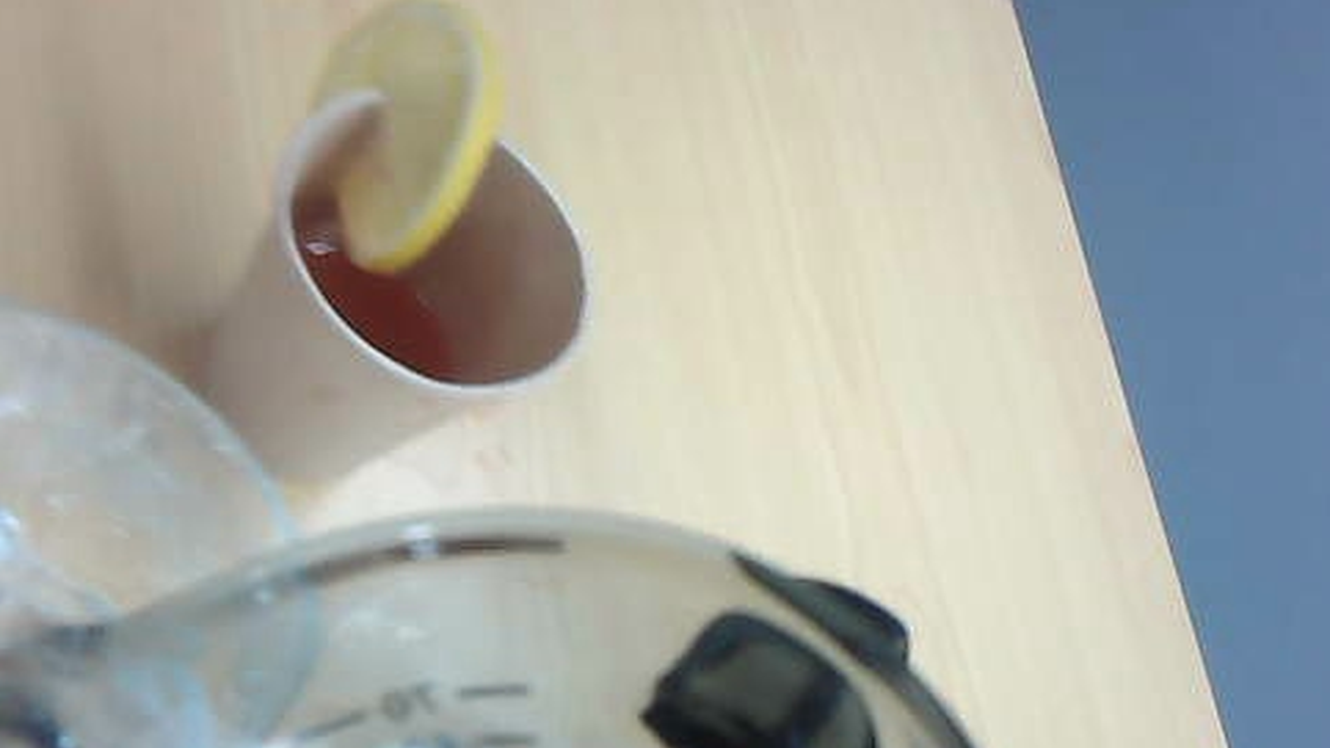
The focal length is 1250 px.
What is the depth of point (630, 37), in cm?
48.6
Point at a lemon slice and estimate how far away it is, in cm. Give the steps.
Position in the image: (418, 48)
Edge pixels: (393, 2), (437, 241)
Apparent span = sqrt((437 - 393)^2 + (241 - 2)^2) = 243 px
True span: about 5.8 cm
Distance = focal length * true span / apparent span = 1250 * 5.8 / 243 = 29.8 cm
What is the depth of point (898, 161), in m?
0.567
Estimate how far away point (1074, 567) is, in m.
0.553
